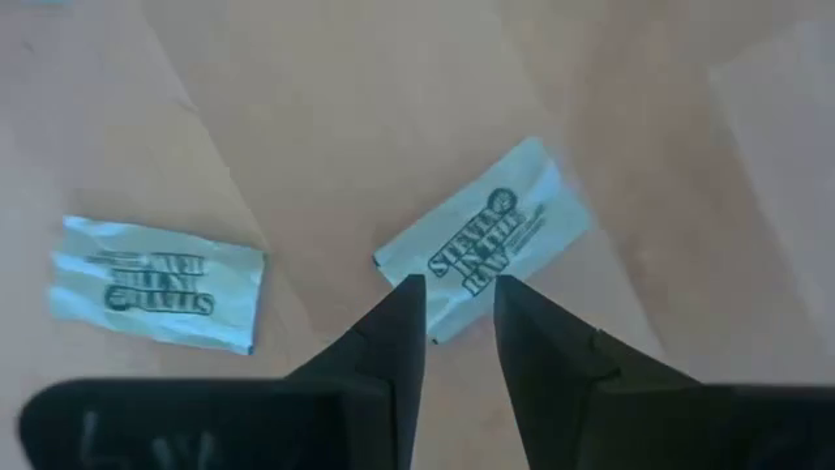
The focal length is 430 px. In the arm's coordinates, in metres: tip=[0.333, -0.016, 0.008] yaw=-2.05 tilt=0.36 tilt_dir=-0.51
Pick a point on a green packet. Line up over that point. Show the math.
Green packet: at (154, 282)
Spot straight below the gripper: (451, 295)
Offset right in the image ≈ -0.089 m
Offset up in the image ≈ 0.004 m
Image right, in the arm's axes = (cos(yaw), sin(yaw)) = (cos(-2.05), sin(-2.05)) = (-0.461, -0.887)
Image up, in the arm's axes = (-sin(yaw), cos(yaw)) = (0.887, -0.461)
Move = offset right * image right + offset up * image up = -0.089 * (-0.461, -0.887) + 0.004 * (0.887, -0.461) = (0.045, 0.077) m
New position = tip + move = (0.333, -0.016) + (0.045, 0.077) = (0.378, 0.061) m
Distance to move = sqrt(0.045^2 + 0.077^2) = 0.089 m
Lined up already (within 0.02 m)? 0.089 >= 0.02, so no
